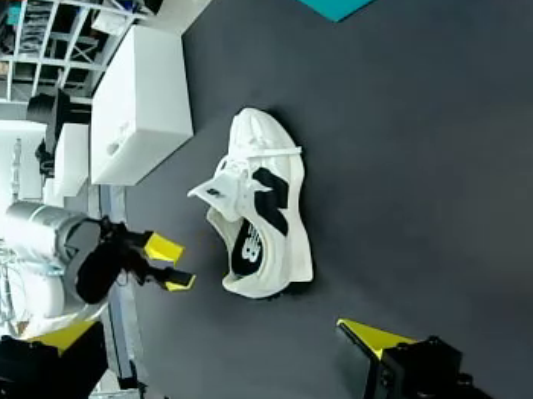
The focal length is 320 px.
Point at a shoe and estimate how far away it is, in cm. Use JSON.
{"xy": [250, 195], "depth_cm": 42.3}
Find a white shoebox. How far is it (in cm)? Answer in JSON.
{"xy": [142, 108], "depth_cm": 63.2}
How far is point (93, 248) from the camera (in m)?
0.397
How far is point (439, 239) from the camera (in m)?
0.294
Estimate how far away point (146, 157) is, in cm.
78.1
